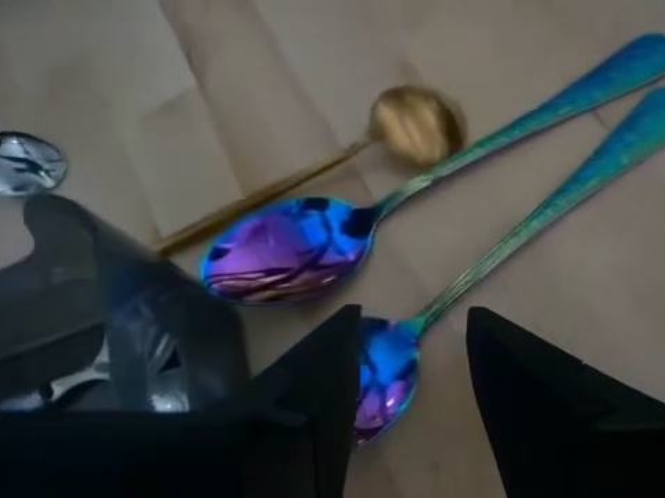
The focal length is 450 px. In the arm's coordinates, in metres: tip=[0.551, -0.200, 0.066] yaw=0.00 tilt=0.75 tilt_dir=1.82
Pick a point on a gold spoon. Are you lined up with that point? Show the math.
Gold spoon: pixel (412, 123)
Where the gripper would land if it went straight down: (446, 361)
Gap right in the image ≈ -0.007 m
Gap up in the image ≈ 0.092 m
Image right, in the arm's axes = (cos(yaw), sin(yaw)) = (cos(0.00), sin(0.00)) = (1.000, 0.000)
Image up, in the arm's axes = (-sin(yaw), cos(yaw)) = (0.000, 1.000)
Move = gap right × image right + gap up × image up = -0.007 × (1.000, 0.000) + 0.092 × (0.000, 1.000) = (-0.007, 0.092) m
Target = tip + move = (0.551, -0.200) + (-0.007, 0.092) = (0.544, -0.108) m
Length of the move = √((-0.007)² + 0.092²) = 0.092 m
Lined up (within 0.02 m)? 0.092 ≥ 0.02, so no
